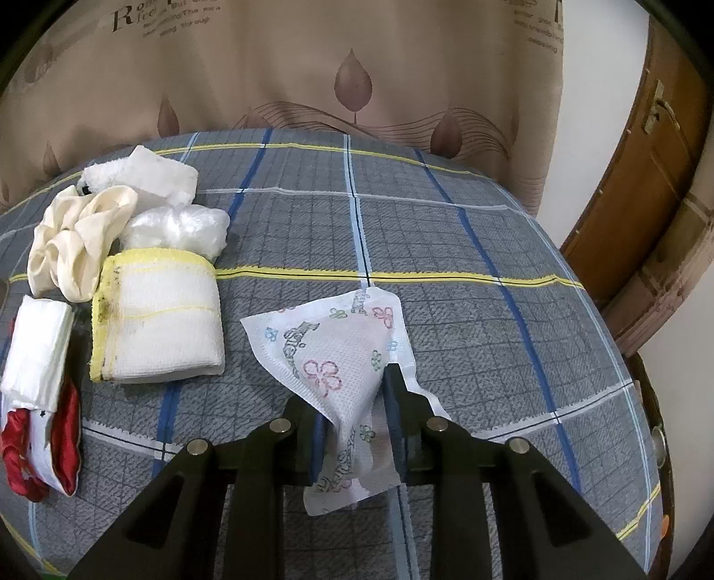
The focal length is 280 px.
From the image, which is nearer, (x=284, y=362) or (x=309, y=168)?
(x=284, y=362)

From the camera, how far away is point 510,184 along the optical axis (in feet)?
1.12

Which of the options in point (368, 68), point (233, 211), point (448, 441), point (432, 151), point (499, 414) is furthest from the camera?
point (432, 151)

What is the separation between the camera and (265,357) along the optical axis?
0.335 ft

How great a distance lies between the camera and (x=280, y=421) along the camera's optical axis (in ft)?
0.26

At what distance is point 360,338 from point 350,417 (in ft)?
0.11

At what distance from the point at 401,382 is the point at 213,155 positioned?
328mm

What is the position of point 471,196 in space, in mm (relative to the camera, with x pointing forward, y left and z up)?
(281, -134, 124)

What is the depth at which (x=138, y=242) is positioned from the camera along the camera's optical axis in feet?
0.39

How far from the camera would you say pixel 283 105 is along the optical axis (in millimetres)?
293

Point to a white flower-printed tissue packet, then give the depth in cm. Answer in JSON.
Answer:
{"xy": [330, 357], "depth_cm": 10.5}

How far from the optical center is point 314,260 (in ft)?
0.58

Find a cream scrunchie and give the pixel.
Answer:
(74, 246)

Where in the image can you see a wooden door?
(646, 178)

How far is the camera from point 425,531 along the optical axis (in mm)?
82

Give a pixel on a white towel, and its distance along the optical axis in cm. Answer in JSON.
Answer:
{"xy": [143, 176], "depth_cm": 14.3}

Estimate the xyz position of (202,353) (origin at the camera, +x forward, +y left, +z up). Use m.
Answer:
(0.106, 0.067, -0.022)

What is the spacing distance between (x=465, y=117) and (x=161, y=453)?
0.49m

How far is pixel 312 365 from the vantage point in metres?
0.10

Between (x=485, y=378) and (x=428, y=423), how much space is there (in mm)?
75

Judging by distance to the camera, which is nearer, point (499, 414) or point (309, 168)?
point (499, 414)

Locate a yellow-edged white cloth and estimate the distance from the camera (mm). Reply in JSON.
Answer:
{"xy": [159, 321], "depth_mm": 102}
